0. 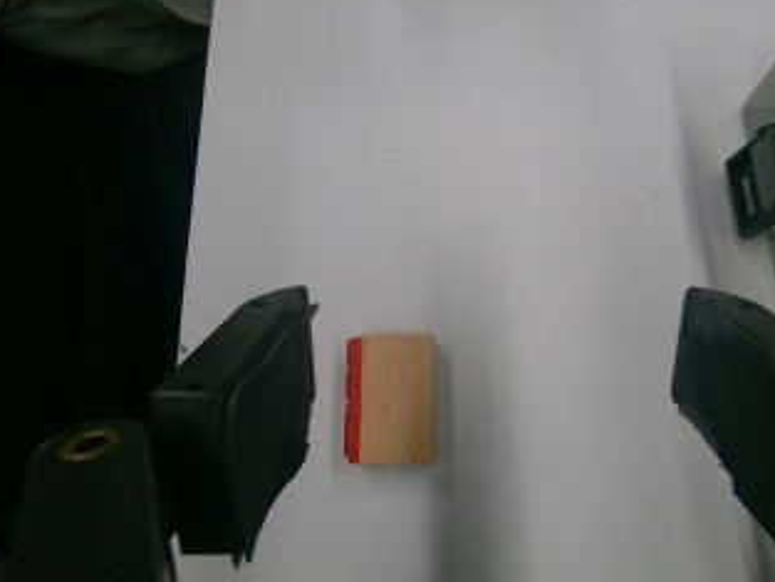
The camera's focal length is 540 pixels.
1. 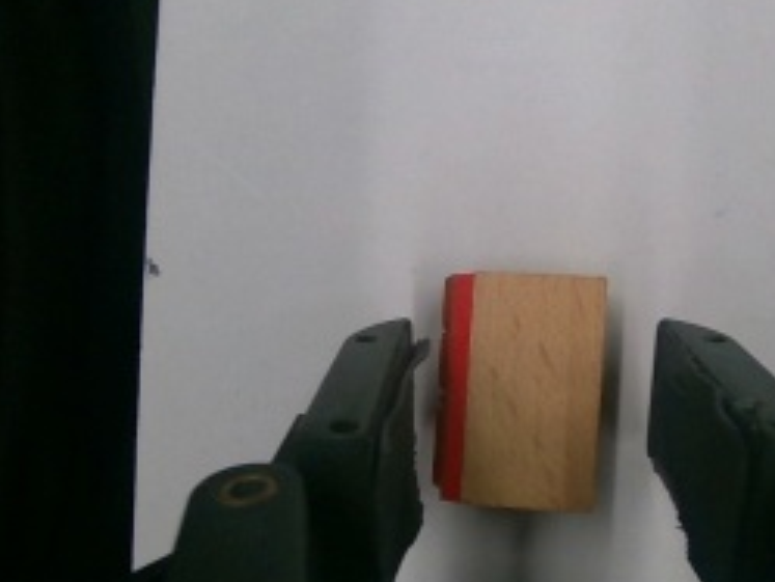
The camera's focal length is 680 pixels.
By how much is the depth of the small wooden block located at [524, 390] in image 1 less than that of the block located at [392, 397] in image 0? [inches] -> 2 in
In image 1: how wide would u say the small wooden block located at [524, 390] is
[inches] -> around 1 in
